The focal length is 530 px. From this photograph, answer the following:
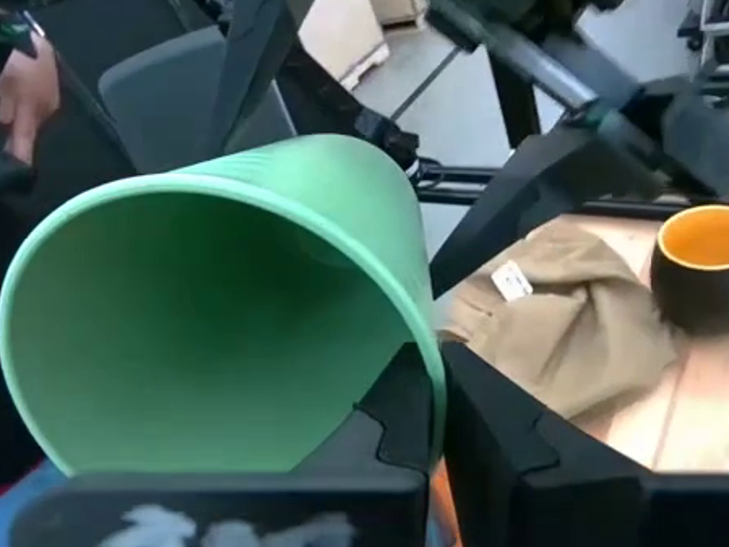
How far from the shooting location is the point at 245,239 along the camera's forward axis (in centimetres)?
18.1

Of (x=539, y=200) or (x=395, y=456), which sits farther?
(x=539, y=200)

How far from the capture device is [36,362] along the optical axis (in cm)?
10.9

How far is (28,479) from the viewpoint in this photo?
706mm

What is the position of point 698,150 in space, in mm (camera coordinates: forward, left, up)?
(143, -93, 34)

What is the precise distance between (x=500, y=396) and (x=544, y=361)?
0.520 metres

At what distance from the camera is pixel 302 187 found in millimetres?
96

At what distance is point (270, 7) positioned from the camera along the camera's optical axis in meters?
0.146

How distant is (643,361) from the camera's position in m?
0.510

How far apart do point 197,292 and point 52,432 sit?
5.8 centimetres

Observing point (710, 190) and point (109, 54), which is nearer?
point (710, 190)

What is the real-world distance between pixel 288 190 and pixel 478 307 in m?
0.601

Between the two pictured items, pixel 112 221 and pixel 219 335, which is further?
pixel 219 335

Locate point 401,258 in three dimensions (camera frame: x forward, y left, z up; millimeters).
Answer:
(100, -7, 3)

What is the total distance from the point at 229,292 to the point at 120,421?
0.189 feet

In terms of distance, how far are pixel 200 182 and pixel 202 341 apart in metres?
0.084

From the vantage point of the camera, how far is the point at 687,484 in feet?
0.111

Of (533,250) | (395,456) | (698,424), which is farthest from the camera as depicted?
(533,250)

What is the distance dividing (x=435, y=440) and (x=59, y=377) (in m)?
0.081

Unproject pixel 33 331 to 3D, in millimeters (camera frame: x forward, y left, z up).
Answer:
(107, 66, -12)

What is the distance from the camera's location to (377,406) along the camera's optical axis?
0.245ft

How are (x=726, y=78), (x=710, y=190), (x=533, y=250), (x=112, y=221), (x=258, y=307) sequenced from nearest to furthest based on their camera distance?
(x=112, y=221) < (x=710, y=190) < (x=258, y=307) < (x=533, y=250) < (x=726, y=78)

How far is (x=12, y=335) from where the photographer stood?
0.103 metres
